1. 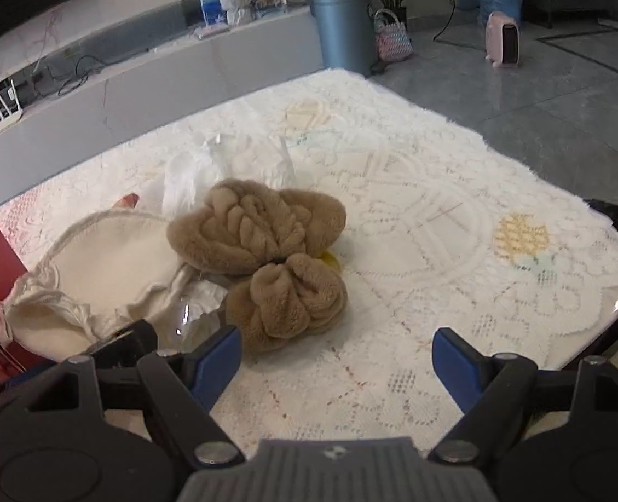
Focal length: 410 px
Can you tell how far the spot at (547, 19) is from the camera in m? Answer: 1.940
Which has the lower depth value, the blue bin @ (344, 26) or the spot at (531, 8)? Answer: blue bin @ (344, 26)
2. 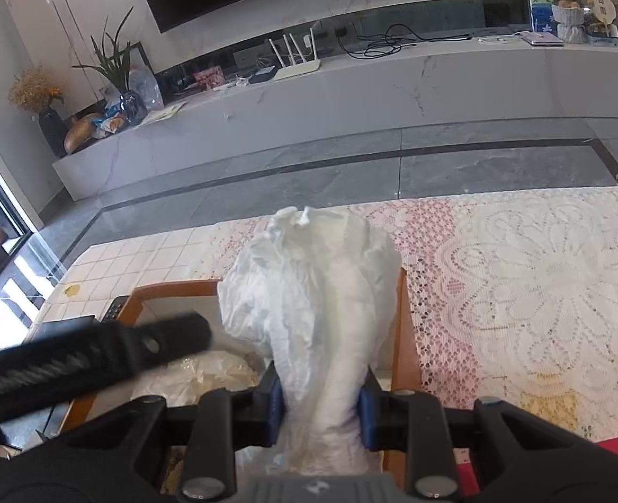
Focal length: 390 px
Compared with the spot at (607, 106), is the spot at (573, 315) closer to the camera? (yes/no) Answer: yes
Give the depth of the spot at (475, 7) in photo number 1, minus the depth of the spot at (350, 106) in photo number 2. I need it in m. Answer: 0.543
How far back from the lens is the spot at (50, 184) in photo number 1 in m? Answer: 0.527
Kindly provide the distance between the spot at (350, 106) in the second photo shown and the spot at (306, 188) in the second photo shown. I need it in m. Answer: 0.415
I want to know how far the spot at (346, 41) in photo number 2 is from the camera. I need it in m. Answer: 1.509
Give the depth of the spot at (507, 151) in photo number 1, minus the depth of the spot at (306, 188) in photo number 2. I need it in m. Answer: -0.294
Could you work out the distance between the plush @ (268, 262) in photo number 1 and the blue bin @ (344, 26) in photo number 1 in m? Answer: 1.491
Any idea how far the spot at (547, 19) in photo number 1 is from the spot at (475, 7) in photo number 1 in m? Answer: 0.488
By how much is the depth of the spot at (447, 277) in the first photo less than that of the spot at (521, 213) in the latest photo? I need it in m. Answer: 0.104
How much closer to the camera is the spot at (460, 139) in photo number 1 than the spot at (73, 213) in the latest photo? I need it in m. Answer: 1.590
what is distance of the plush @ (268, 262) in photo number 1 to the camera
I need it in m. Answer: 0.255
